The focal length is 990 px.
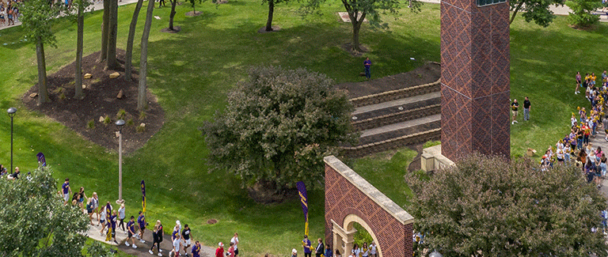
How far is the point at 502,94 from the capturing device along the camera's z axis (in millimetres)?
41872

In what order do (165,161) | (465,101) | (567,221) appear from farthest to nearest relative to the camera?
(165,161) → (465,101) → (567,221)

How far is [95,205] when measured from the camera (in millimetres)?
43623

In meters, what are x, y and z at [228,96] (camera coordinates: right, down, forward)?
(-3.60, -1.50, 47.09)

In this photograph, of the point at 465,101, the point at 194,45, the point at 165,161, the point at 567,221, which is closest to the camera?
the point at 567,221

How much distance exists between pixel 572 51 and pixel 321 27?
16.2 m

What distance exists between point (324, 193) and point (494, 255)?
37.2 feet

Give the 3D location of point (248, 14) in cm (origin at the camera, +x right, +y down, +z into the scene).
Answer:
(-371, -768, 6690)

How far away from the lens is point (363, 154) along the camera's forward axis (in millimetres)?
50516

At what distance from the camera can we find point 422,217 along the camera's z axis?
120ft

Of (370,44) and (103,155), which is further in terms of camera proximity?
(370,44)

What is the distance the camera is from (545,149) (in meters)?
52.2

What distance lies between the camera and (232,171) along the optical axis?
150ft

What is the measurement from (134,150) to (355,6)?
15502mm

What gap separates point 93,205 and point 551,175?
19706mm

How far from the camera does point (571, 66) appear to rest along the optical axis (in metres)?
61.8

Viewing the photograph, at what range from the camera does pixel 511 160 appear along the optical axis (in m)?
39.7

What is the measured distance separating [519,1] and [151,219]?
26878 mm

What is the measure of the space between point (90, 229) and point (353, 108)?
13.4m

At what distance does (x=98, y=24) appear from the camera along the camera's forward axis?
218ft

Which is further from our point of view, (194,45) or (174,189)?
(194,45)

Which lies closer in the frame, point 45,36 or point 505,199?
point 505,199

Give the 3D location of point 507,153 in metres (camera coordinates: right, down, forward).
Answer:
(8.64, 1.08, 42.57)
